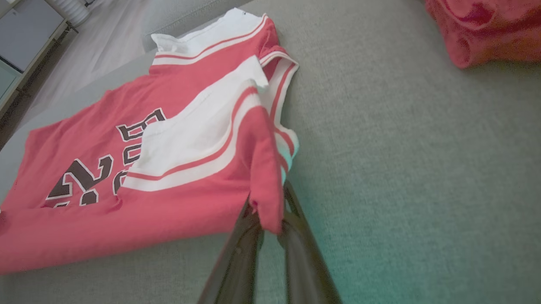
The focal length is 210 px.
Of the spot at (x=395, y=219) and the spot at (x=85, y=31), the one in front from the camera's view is the spot at (x=395, y=219).
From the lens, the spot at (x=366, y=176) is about 13.8 centimetres away.
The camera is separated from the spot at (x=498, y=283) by 9.7 centimetres.
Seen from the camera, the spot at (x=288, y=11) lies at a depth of 26.5 centimetres.
